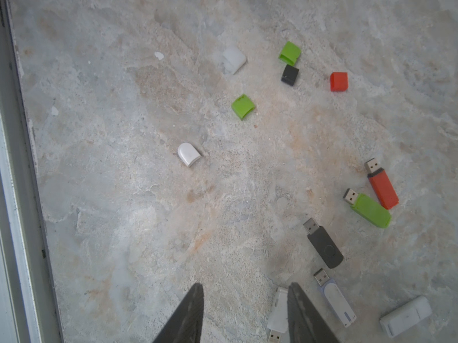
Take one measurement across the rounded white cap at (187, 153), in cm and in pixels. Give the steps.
Actual size ≈ 2.2 cm
Edge pixels: (180, 144), (194, 161)
Apparent size = sqrt((194 - 180)^2 + (161 - 144)^2) = 22 px
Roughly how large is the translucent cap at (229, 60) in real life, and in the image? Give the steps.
Actual size ≈ 2.4 cm
Edge pixels: (223, 67), (240, 51)
Apparent size = sqrt((240 - 223)^2 + (67 - 51)^2) = 23 px
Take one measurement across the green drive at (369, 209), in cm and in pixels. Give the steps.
Actual size ≈ 5.7 cm
Edge pixels: (346, 193), (389, 223)
Apparent size = sqrt((389 - 346)^2 + (223 - 193)^2) = 52 px
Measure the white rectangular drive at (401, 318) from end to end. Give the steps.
Actual size ≈ 5.9 cm
Edge pixels: (384, 329), (429, 303)
Apparent size = sqrt((429 - 384)^2 + (329 - 303)^2) = 52 px
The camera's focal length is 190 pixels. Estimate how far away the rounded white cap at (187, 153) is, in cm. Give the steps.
Distance from the camera = focal length * actual size / apparent size = 190 * 2.2 / 22 = 19.0 cm
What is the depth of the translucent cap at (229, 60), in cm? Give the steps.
Distance from the camera = focal length * actual size / apparent size = 190 * 2.4 / 23 = 19.8 cm
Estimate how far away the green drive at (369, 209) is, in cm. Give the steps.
Distance from the camera = focal length * actual size / apparent size = 190 * 5.7 / 52 = 20.8 cm
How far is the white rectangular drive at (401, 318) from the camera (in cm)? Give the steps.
Distance from the camera = focal length * actual size / apparent size = 190 * 5.9 / 52 = 21.6 cm
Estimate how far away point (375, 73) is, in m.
0.228
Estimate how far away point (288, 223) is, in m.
0.207
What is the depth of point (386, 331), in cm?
20.8
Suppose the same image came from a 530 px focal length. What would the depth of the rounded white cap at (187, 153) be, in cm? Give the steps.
Distance from the camera = focal length * actual size / apparent size = 530 * 2.2 / 22 = 53.0 cm
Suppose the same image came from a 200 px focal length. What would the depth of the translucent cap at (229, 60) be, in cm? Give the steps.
Distance from the camera = focal length * actual size / apparent size = 200 * 2.4 / 23 = 20.9 cm
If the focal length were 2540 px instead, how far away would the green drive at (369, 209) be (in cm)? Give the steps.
Distance from the camera = focal length * actual size / apparent size = 2540 * 5.7 / 52 = 278.4 cm
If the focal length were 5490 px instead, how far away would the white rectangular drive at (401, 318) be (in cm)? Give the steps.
Distance from the camera = focal length * actual size / apparent size = 5490 * 5.9 / 52 = 622.9 cm
